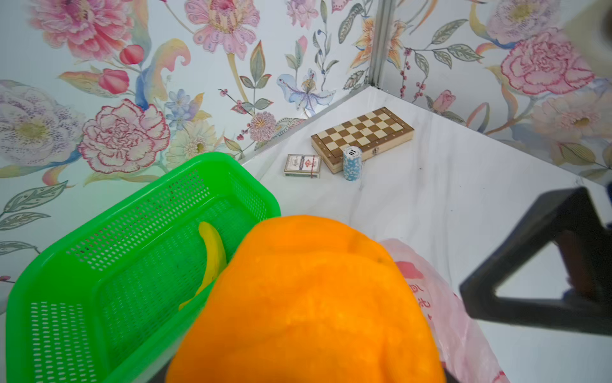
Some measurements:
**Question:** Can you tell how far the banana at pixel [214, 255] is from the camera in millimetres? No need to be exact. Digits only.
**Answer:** 386

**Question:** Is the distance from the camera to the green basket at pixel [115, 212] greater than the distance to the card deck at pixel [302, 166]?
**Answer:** No.

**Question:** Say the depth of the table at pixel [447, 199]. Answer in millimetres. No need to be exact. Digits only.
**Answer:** 456

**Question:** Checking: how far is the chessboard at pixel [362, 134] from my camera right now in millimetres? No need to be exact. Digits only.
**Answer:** 558

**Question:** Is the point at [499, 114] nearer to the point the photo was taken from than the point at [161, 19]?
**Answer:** No.

